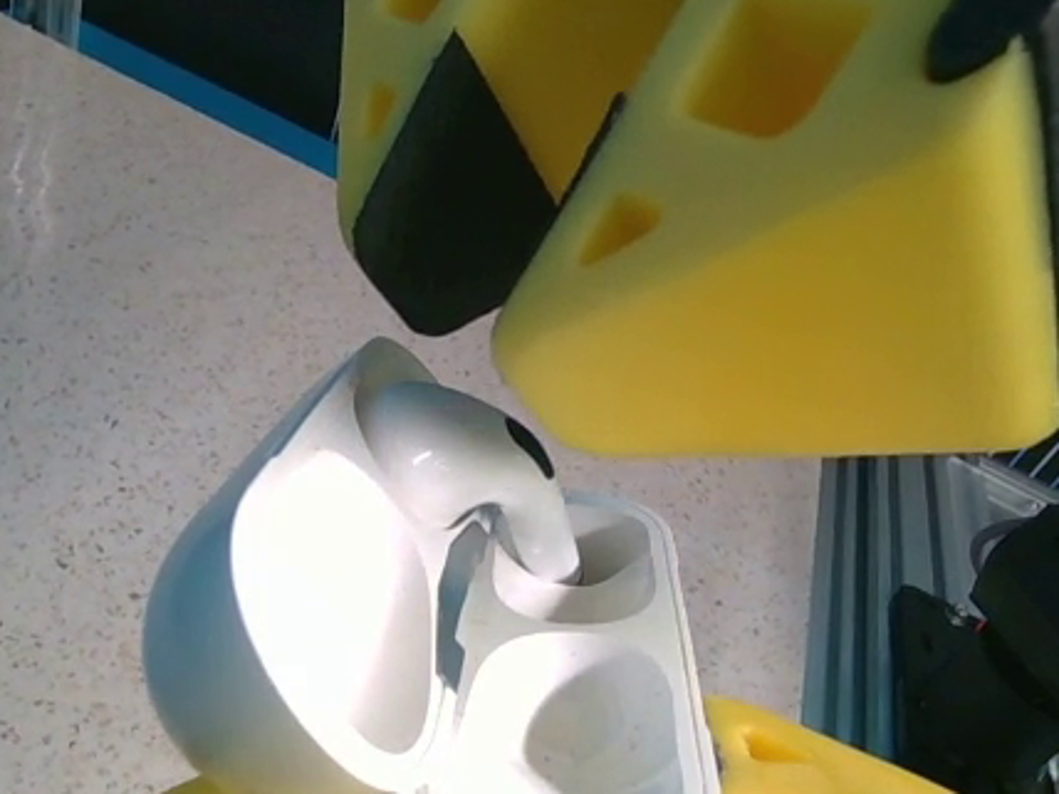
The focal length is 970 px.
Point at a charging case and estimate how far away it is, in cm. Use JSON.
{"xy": [350, 654], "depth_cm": 6.7}
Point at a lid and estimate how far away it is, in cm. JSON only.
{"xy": [293, 686], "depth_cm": 6.0}
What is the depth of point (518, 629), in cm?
8.1
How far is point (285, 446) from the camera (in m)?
0.07
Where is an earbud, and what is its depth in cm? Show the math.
Position in the image: (454, 458)
Endpoints: (451, 526), (504, 415)
Size in pixels = √((504 − 451)² + (526 − 415)²) = 123 px
True size ≈ 1.1 cm
Distance from the camera = focal length × true size / size in pixels = 970 × 1.1 / 123 = 8.7 cm
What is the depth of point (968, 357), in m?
0.06
